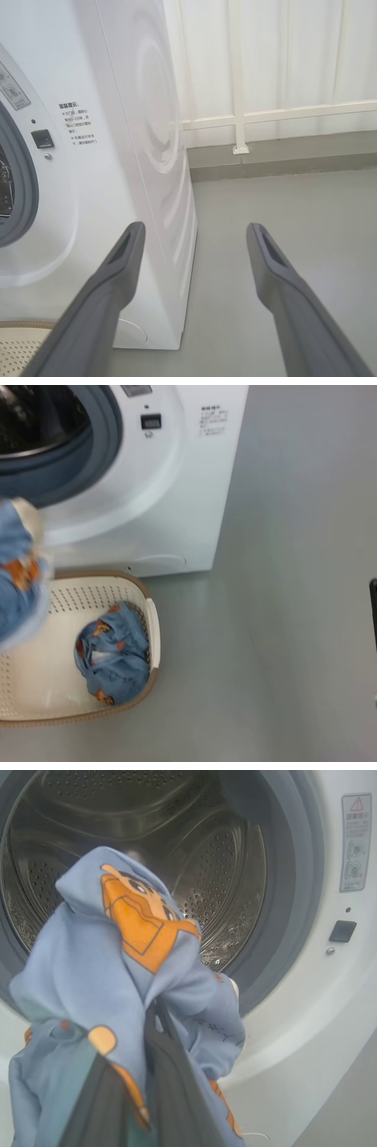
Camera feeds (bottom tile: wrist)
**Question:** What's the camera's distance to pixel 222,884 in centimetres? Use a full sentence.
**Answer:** The estimated depth of pixel 222,884 from the camera is 60.8 centimeters.

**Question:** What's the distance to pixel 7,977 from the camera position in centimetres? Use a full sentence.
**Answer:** The distance between the lens and pixel 7,977 is 22.4 centimeters.

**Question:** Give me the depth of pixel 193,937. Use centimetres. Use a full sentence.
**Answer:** The depth at pixel 193,937 is 10.1 centimeters.

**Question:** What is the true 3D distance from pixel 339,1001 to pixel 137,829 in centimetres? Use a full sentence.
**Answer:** The straight-line distance between pixel 339,1001 and pixel 137,829 is 44.0 centimeters.

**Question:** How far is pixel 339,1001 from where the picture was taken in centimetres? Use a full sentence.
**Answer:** From the lens, pixel 339,1001 is about 31.0 centimeters away.

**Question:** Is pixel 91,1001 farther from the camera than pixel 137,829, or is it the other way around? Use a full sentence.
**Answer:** Comparing pixel 137,829 and pixel 91,1001, the more distant object is pixel 137,829.

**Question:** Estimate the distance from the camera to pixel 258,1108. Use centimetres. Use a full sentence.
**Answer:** The distance from the camera to pixel 258,1108 is 37.6 centimeters.

